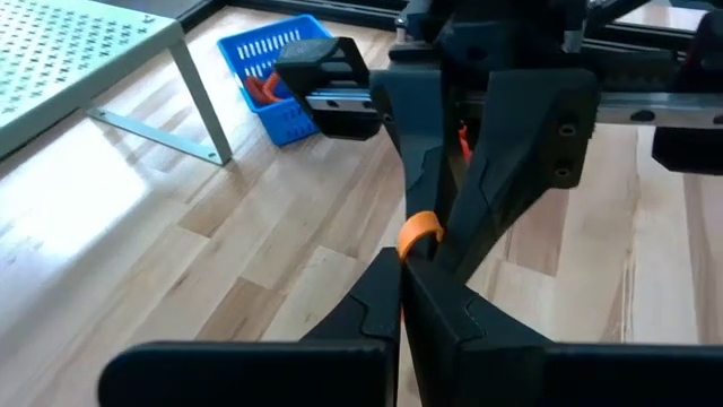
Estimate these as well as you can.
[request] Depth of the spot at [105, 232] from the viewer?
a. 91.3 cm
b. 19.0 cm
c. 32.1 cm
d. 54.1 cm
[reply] c
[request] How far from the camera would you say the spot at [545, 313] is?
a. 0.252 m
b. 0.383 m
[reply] a
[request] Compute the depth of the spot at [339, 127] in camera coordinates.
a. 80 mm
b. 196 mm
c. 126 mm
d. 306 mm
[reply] b
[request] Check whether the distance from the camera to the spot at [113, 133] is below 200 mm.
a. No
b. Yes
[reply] a
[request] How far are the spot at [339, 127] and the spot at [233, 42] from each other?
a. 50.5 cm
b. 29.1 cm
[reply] b
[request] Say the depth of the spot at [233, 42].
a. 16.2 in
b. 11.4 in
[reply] a
